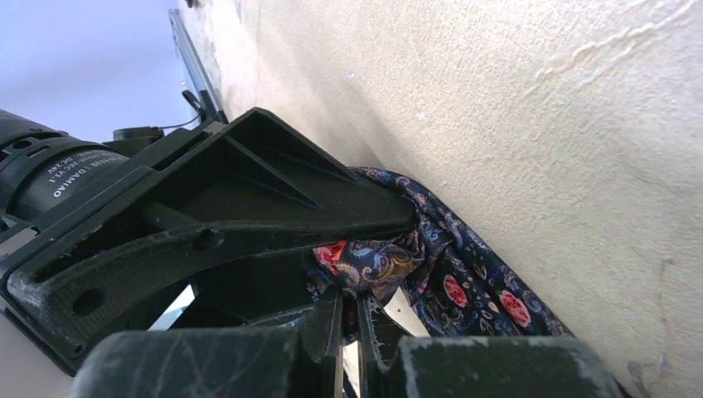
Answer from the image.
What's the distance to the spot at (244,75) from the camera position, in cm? about 34.6 centimeters
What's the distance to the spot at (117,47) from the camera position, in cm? about 62.4 centimeters
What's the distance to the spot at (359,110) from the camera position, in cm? about 17.7 centimeters
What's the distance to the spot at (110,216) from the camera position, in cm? about 10.2 centimeters
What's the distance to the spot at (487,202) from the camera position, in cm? about 12.0 centimeters
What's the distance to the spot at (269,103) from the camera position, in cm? about 30.1 centimeters
